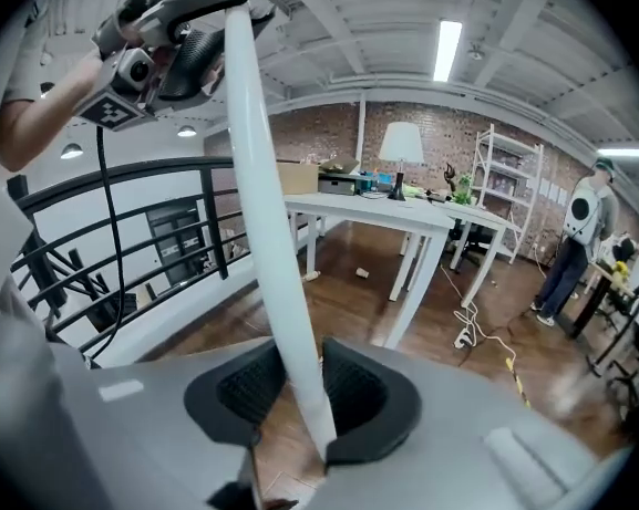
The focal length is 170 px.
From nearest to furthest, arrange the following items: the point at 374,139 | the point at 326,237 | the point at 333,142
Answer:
the point at 326,237 < the point at 374,139 < the point at 333,142

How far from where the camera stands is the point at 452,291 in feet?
4.501

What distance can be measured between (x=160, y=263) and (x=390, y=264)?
704.4cm

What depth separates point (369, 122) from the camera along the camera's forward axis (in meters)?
2.729

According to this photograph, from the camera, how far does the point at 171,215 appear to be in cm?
454.2

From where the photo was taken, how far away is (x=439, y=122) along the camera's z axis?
2204 mm

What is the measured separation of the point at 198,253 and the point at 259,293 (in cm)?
54.1

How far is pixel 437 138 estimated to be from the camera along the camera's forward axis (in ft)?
7.695

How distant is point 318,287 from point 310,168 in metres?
0.931

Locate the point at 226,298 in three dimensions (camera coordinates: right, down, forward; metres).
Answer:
(-0.712, 0.336, 1.159)

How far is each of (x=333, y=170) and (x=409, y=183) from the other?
2.827 m

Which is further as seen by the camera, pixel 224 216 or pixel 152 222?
pixel 152 222

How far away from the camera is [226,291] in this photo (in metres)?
1.166

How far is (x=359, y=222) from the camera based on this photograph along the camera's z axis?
319.2 cm

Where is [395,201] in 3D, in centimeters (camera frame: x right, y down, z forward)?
(34.8, -23.9, 71.2)

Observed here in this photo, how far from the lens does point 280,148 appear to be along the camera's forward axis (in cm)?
370.5

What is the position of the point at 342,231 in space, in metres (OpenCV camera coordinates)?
(0.376, -0.375, 2.683)

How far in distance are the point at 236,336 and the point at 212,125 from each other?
726.8 centimetres

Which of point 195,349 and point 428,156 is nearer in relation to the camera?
point 195,349

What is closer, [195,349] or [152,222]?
[195,349]

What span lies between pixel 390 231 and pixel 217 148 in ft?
19.556

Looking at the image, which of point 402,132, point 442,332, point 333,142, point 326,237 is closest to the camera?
point 402,132

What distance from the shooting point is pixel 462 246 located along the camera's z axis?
1613 mm
